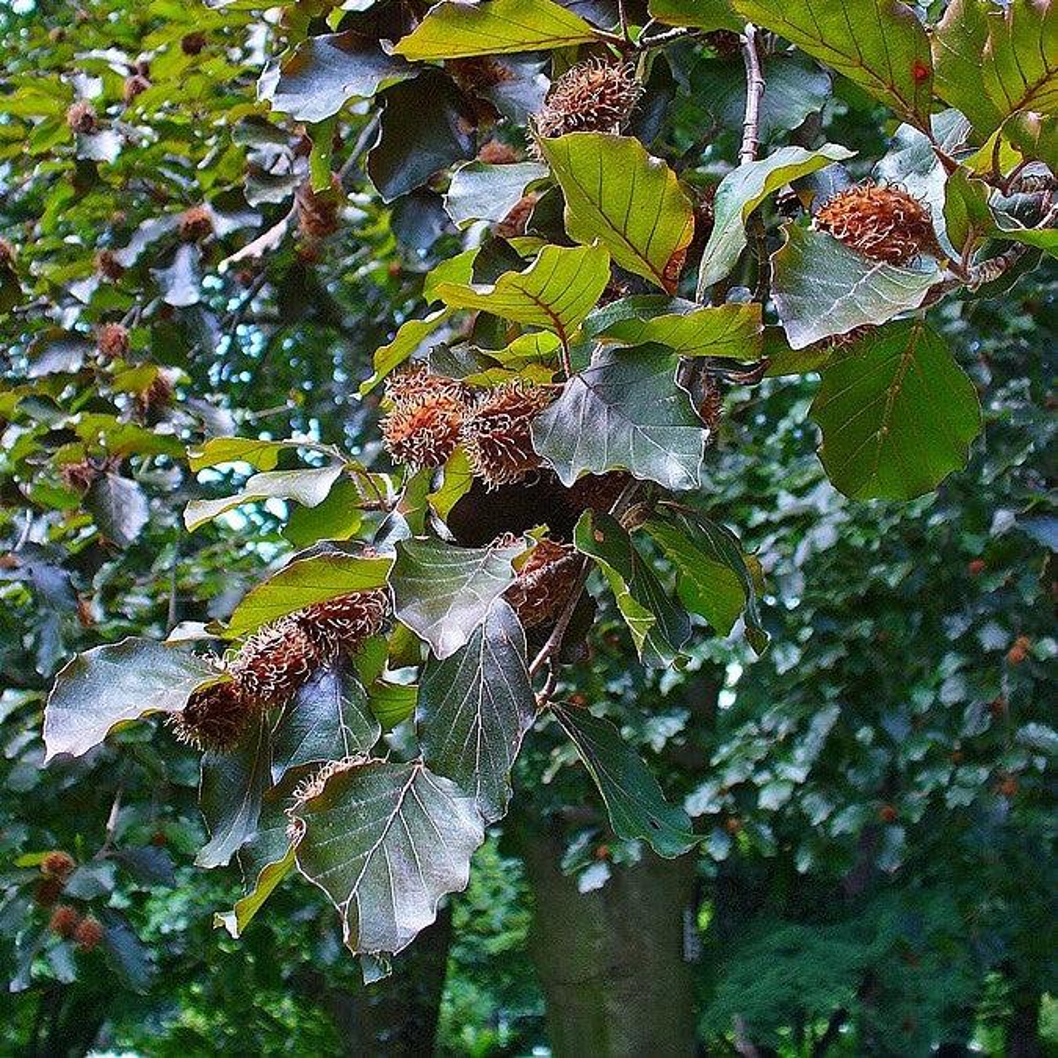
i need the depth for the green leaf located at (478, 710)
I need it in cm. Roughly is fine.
52 centimetres
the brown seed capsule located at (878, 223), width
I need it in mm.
19 millimetres
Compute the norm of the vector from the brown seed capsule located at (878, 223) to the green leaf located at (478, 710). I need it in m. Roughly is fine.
0.17 metres
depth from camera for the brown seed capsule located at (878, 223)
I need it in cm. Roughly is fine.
51 centimetres
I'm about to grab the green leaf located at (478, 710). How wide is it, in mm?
31 millimetres
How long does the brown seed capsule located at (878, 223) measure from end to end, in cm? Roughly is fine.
3 centimetres
